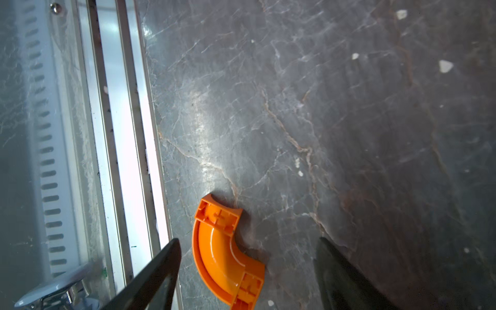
<question>need to line the fingers up with the orange lego at (231, 273), which way, left or right?</question>
<answer>left</answer>
<question>Can you tell how far the orange lego at (231, 273) is from the camera? (in cm)</question>
<answer>13.1 centimeters</answer>
